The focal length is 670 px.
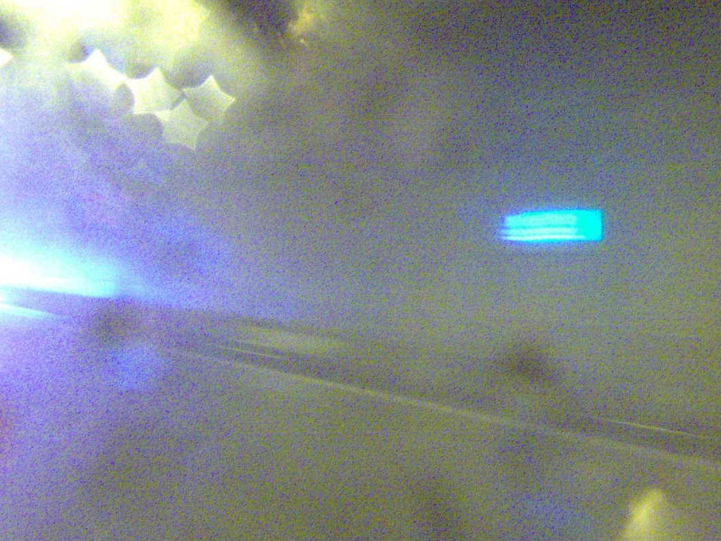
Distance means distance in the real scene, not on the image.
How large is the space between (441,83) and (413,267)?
2124 millimetres

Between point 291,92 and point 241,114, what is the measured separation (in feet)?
4.25

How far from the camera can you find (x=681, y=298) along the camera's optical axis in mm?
5759

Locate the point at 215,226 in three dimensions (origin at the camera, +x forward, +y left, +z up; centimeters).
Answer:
(1134, 238, 72)

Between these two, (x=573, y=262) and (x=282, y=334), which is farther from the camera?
(x=282, y=334)

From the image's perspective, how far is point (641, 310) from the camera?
5997 mm

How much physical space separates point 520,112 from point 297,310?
4.33 metres

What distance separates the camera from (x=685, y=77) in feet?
18.4

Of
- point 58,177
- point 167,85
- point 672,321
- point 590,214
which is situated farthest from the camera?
point 58,177

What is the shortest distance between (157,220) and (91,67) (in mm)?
3217

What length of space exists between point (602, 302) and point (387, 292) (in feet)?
9.39

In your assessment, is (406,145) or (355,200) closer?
(406,145)

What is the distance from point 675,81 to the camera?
5.70 meters

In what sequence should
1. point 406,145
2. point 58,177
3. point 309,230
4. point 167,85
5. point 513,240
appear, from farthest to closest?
point 58,177 → point 167,85 → point 309,230 → point 406,145 → point 513,240

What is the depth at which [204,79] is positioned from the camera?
10.9m

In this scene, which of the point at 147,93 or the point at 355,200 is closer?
the point at 355,200

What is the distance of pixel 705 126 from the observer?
18.3 ft

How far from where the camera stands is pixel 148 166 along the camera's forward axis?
1290 centimetres

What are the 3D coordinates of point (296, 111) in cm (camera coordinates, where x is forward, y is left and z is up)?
(951, 89, 220)

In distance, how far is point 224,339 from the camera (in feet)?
36.3

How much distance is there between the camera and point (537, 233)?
6.86m

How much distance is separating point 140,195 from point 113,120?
5.37 ft

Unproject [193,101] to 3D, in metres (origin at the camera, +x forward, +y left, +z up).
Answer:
(11.26, 2.76, 2.74)
